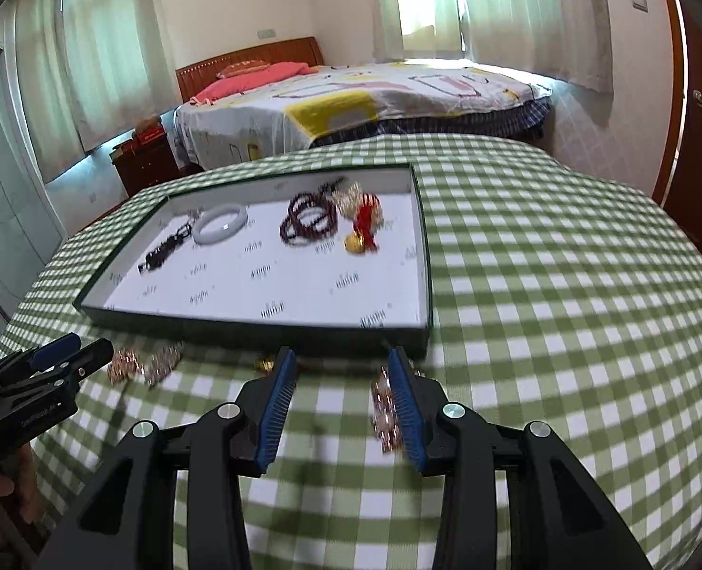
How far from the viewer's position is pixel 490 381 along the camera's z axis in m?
0.150

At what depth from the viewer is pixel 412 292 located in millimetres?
205

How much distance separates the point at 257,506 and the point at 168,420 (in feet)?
0.278

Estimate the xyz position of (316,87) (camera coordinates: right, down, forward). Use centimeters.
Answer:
(-10.2, -60.3, 75.0)

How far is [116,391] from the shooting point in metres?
0.166

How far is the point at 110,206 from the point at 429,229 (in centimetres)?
269.3

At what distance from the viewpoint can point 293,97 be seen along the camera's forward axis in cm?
63.8

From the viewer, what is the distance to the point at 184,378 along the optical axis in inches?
6.86

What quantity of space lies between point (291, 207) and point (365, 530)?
28.1cm

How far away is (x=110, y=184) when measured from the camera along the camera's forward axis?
68.03 inches

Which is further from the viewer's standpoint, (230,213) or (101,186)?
(101,186)

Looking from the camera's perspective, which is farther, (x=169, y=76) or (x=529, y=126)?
(x=169, y=76)

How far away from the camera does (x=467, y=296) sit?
0.648 feet

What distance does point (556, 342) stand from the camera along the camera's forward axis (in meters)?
0.157

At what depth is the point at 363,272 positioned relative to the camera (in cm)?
22.6

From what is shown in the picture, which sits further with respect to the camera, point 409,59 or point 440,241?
point 409,59

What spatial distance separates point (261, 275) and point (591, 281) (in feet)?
0.928

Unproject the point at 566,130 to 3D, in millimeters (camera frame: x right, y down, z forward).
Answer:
(1166, -820, 1093)

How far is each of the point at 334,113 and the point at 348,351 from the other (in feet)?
1.881

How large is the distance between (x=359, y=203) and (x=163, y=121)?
2.423m

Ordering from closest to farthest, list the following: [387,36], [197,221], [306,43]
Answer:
[197,221]
[387,36]
[306,43]

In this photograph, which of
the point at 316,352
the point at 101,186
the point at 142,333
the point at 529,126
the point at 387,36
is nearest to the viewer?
the point at 316,352

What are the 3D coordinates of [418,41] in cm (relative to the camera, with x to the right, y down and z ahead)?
(44.4, -153.7, 134.9)
